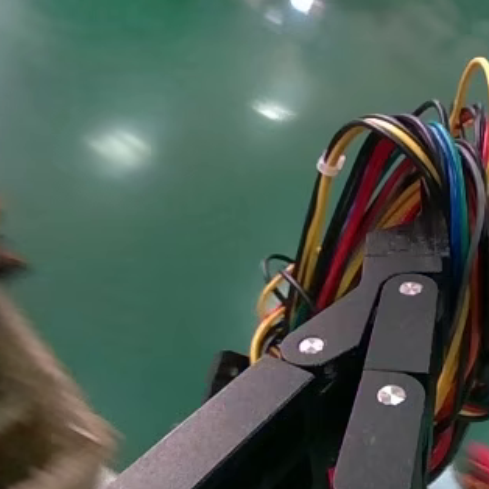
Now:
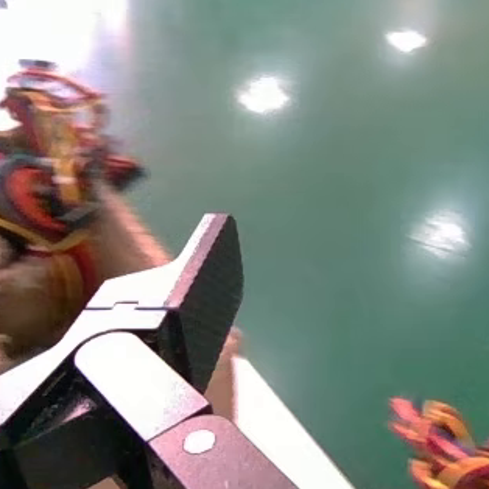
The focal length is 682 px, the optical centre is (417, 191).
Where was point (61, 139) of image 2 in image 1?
out of view
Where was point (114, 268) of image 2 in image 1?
out of view
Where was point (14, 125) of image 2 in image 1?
out of view
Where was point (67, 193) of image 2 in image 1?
out of view
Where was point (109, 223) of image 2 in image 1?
out of view
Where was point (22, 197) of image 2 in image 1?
out of view
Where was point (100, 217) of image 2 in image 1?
out of view
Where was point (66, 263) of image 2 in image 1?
out of view
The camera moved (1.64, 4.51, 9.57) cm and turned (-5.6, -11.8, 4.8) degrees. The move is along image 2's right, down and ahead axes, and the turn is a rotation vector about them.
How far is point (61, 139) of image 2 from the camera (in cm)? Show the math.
Same point in image 1: out of view, so can't triangulate
Depth by eye ≈ 48.1 cm
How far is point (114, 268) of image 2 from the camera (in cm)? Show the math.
Same point in image 1: out of view, so can't triangulate
Depth by eye ≈ 46.5 cm
